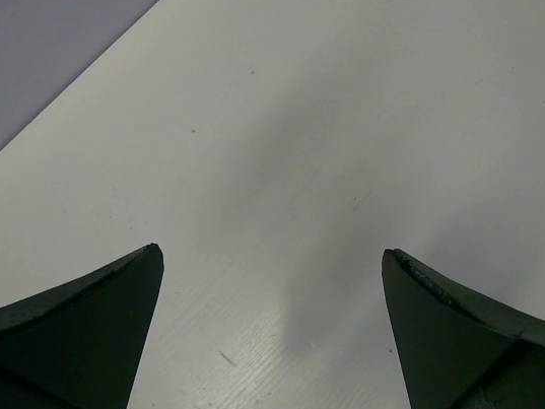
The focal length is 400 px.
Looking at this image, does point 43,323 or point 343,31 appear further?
point 343,31

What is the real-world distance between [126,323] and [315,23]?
0.360 m

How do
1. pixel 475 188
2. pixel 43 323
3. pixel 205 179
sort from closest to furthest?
pixel 43 323
pixel 475 188
pixel 205 179

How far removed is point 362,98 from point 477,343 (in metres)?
0.318

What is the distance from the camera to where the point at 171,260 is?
0.355 metres

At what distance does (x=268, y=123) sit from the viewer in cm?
37.4

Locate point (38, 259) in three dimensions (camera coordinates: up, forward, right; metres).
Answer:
(-0.052, 0.379, -0.221)

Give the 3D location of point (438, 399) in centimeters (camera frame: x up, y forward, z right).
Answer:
(-4.7, 9.4, 4.0)

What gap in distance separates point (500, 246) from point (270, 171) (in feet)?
0.662

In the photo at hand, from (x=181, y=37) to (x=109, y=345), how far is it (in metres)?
0.380

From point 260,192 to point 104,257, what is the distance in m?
0.156

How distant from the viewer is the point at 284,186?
35.5 centimetres

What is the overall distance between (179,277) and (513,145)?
1.013 ft

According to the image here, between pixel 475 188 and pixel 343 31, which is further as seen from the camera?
pixel 343 31

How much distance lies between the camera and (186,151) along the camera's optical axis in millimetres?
381

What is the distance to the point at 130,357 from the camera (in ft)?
0.405

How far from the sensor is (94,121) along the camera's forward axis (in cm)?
40.9

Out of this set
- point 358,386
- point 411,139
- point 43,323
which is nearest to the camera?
point 43,323

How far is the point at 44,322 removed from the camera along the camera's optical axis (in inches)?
3.17

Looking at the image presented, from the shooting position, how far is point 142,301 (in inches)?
5.25

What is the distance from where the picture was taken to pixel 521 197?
1.037ft

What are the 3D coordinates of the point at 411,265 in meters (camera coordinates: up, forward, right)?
(-0.019, 0.119, 0.042)

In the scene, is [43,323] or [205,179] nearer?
[43,323]
